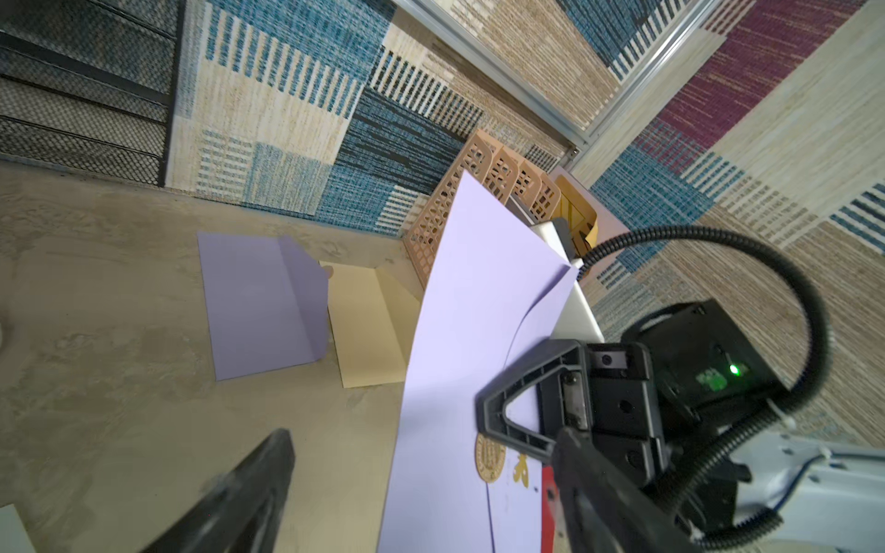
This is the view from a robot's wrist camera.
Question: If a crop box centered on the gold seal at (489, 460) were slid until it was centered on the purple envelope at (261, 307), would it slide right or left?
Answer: left

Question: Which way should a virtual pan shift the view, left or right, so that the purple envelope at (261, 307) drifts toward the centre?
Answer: left

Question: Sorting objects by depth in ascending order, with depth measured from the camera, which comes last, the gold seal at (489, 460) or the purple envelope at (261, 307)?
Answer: the purple envelope

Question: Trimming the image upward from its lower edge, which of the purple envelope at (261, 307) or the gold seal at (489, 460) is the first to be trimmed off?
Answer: the gold seal

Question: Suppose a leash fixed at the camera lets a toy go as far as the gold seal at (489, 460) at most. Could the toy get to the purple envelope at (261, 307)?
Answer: no

